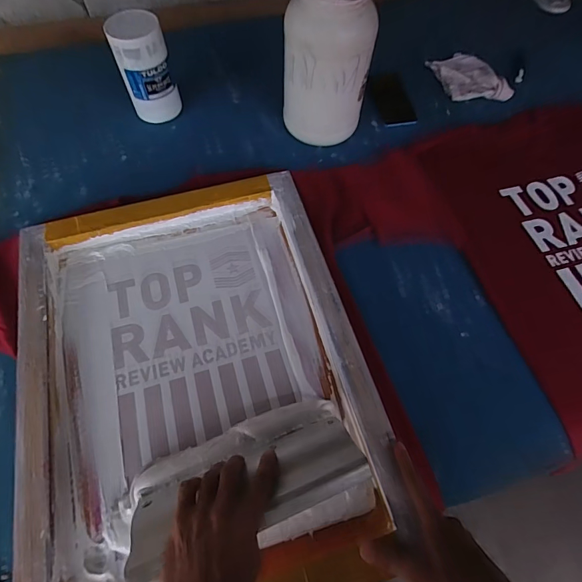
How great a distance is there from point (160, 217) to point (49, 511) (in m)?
0.445

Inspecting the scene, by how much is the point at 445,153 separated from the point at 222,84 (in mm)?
511

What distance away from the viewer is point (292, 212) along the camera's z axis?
648mm

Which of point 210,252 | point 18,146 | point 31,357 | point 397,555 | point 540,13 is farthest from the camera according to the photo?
point 540,13

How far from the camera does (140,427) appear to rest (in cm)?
51.6

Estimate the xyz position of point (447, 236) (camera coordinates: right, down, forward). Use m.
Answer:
(0.273, -0.094, 0.659)

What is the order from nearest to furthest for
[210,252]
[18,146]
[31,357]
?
[31,357] → [210,252] → [18,146]

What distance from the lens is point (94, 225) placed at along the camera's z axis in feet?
2.092

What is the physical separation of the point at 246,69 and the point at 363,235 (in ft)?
1.720

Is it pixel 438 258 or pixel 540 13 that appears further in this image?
pixel 540 13

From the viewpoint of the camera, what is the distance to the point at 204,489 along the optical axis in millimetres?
383

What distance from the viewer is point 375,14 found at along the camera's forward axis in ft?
1.950

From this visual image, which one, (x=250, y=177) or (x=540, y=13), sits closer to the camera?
(x=250, y=177)

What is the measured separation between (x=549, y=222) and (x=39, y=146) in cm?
98.7

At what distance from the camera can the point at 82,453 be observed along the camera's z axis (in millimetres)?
501

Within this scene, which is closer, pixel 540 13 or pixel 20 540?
pixel 20 540

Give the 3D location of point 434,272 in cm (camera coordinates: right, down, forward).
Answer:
(24.2, -3.1, 63.9)

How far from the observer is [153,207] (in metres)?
0.660

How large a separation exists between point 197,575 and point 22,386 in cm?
35.3

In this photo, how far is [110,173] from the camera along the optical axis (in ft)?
2.395

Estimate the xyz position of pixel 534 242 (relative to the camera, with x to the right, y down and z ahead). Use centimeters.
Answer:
(43.6, -8.6, 67.9)

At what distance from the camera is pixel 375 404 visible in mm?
502

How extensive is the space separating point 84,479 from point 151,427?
0.099m
